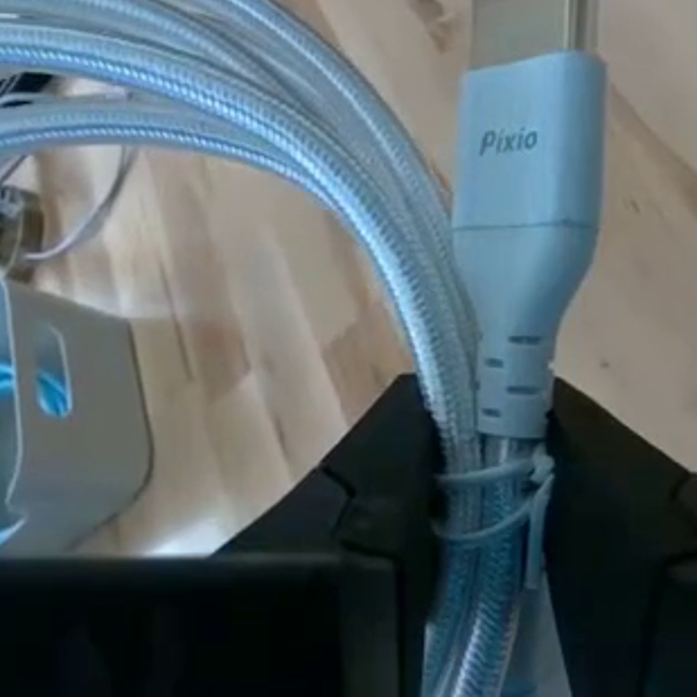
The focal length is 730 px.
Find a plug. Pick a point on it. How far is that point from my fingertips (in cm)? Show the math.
Where the fingertips would meet: pixel (485, 425), depth ≈ 11.0 cm
Plug: pixel (535, 84), depth ≈ 9.1 cm
Ahead = object depth - fingertip depth = 9.1 - 11.0 = -1.9 cm
Right of the fingertips ≈ 0.5 cm
Down from the fingertips ≈ -4.6 cm
Distance = √(ahead² + right² + down²) = √((-1.9)² + 0.5² + (-4.6)²) = 5.0 cm
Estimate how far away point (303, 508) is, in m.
0.067
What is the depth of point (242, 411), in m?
0.391
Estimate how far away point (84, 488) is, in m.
0.393
